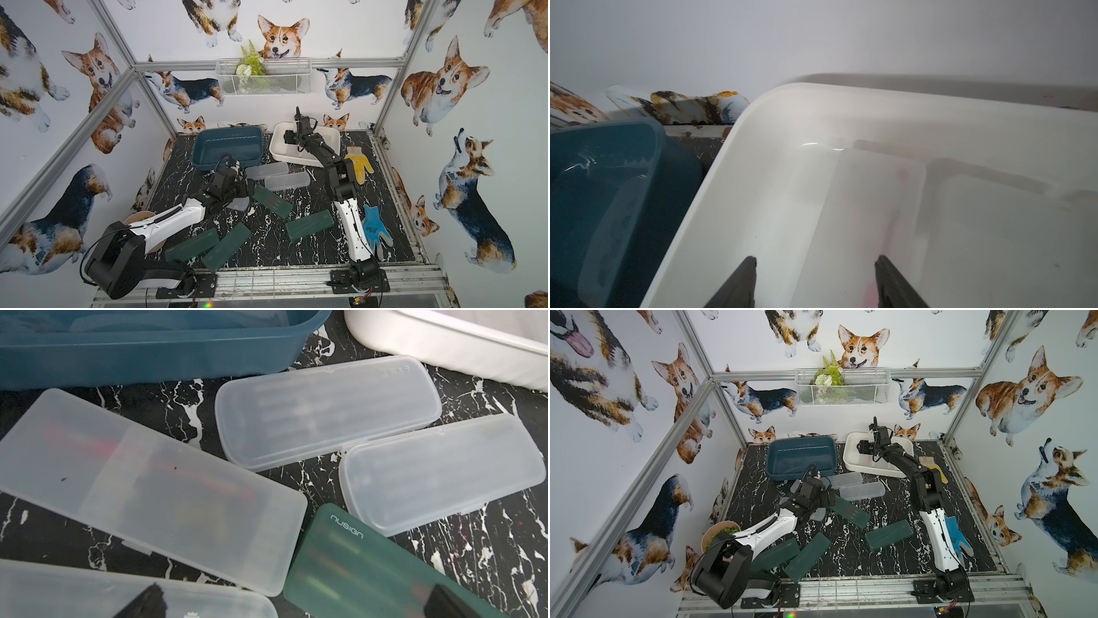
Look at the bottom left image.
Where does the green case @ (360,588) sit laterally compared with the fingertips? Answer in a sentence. The lateral offset of the green case @ (360,588) from the gripper fingertips is 0.043m to the right.
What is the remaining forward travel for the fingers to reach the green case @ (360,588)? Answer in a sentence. Measured along the approach axis, the fingertips are short of the green case @ (360,588) by 0.064m.
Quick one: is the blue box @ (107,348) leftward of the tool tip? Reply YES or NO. YES
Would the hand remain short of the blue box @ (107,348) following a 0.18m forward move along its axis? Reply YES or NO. NO
